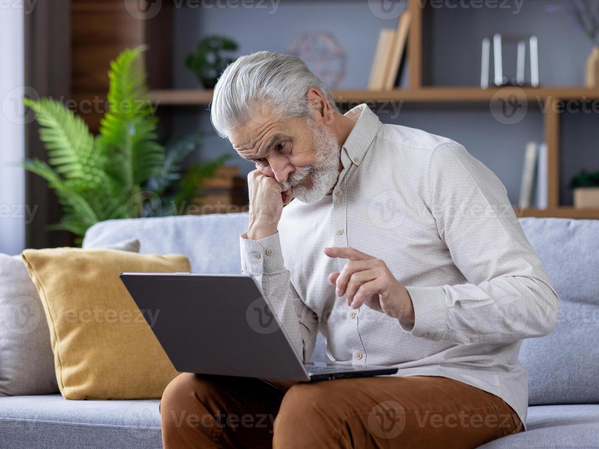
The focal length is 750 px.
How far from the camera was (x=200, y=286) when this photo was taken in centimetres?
113

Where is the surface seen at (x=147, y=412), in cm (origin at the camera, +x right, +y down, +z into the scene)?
(-32, 40, 159)

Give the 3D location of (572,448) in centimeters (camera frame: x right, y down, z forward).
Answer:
(43, 35, 117)

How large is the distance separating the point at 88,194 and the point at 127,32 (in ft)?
2.65

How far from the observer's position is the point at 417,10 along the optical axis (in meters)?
3.13

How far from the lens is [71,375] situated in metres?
1.76

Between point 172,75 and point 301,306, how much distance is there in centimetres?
233

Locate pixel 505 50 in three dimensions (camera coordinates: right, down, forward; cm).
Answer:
(92, -77, 333)

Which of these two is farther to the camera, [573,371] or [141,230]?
[141,230]

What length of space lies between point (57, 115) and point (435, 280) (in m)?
2.06

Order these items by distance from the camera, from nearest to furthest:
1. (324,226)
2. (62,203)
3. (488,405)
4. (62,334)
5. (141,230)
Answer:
(488,405)
(324,226)
(62,334)
(141,230)
(62,203)

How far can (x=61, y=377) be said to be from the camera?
5.82ft

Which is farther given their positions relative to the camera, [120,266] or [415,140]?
[120,266]

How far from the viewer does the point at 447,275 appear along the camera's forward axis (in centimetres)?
136

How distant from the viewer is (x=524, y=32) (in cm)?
337

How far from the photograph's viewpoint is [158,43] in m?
3.44

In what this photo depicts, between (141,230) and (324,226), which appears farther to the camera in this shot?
(141,230)

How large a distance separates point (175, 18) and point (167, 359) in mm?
2228

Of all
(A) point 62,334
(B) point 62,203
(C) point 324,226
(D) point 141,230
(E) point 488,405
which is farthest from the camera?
(B) point 62,203

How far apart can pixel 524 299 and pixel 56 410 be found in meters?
1.03

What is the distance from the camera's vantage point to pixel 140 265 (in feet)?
6.23

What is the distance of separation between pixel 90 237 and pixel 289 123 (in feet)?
3.52

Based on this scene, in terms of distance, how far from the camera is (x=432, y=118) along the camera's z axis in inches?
136
